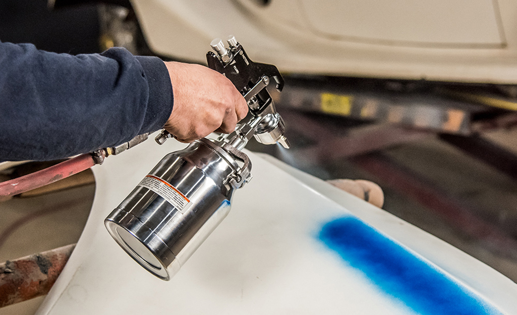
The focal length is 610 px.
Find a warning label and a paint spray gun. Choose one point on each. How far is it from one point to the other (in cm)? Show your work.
Warning label: pixel (165, 191), depth ~ 70.1 cm
Paint spray gun: pixel (197, 174), depth ~ 71.7 cm
Offset across the image ~ 4.0 cm
Depth offset = 71.7 - 70.1 = 1.6 cm
Distance = sqrt(offset across the image**2 + depth offset**2) = sqrt(4.0**2 + 1.6**2) = 4.3 cm
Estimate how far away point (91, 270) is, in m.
0.79
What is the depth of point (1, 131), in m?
0.58
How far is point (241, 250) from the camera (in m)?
0.81
